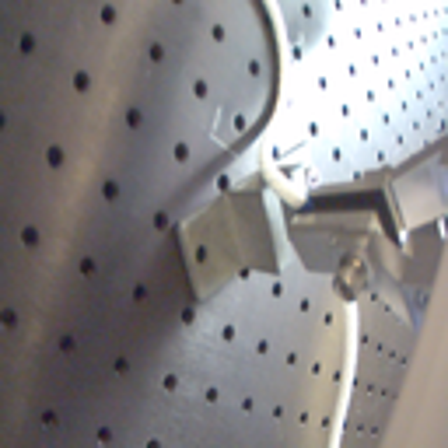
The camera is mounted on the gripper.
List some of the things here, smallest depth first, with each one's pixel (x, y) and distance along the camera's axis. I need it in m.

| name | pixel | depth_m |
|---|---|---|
| perforated metal panel | [120, 120] | 0.142 |
| metal angle bracket | [243, 229] | 0.169 |

